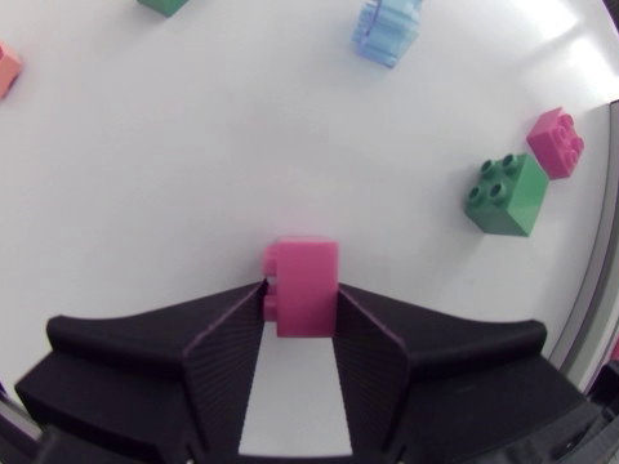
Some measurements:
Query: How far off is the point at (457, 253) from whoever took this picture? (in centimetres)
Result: 12.8
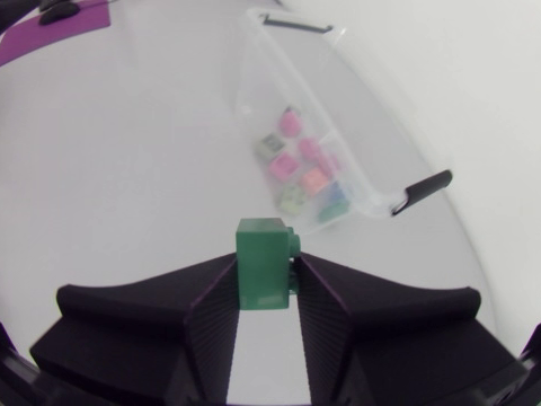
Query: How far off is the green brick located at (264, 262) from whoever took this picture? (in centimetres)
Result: 9.2
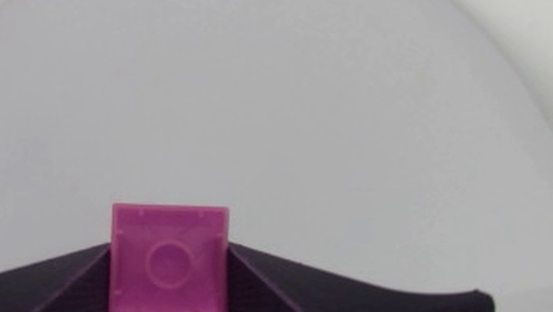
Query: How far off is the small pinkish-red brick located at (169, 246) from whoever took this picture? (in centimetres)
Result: 9.3
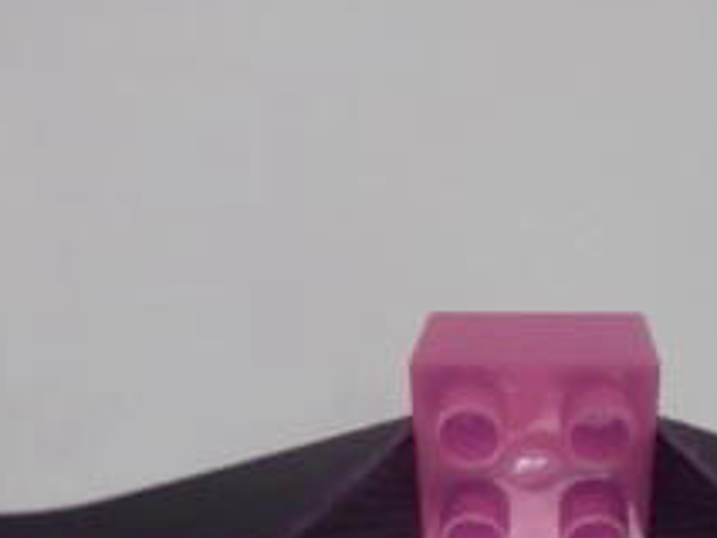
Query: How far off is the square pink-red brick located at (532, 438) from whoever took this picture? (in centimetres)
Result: 9.5
